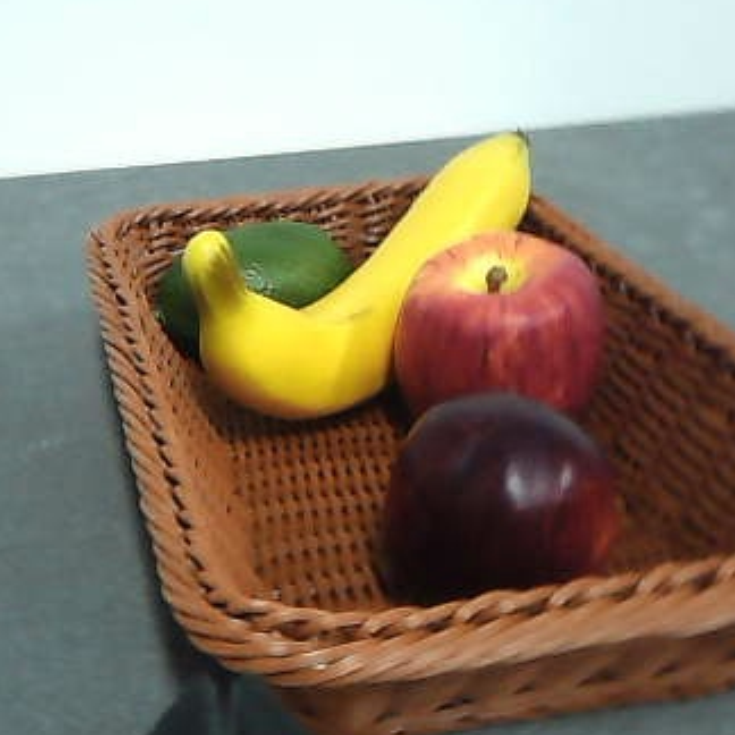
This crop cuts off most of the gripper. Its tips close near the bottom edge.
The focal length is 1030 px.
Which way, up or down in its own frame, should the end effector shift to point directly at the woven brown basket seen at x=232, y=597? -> The gripper should go down.
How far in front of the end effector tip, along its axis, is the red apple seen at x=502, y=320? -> I'd say 21.4 cm.
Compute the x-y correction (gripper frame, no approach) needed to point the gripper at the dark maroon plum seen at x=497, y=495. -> You'd move 6.8 cm right and 2.9 cm down.
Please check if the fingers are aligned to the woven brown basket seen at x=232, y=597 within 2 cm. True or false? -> false
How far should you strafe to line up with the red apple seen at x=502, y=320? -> Close to 8.6 cm right.
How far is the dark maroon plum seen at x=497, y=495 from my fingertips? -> My estimate: 15.6 cm.
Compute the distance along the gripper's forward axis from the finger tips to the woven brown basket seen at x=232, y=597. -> Still 9.3 cm.
